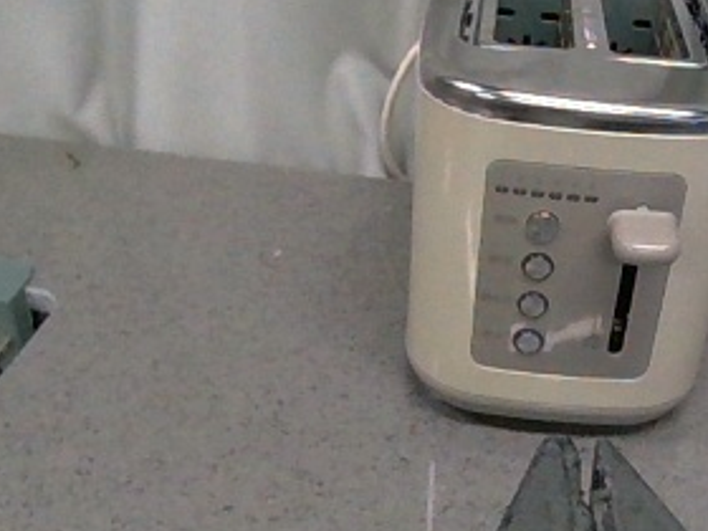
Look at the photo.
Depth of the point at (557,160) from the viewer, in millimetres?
411 millimetres
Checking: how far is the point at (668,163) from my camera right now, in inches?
15.9 inches
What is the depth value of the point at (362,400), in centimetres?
52.2 centimetres
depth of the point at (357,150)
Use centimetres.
73.2 centimetres
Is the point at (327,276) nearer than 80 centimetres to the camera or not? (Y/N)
Y
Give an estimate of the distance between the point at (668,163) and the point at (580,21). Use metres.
0.103 metres
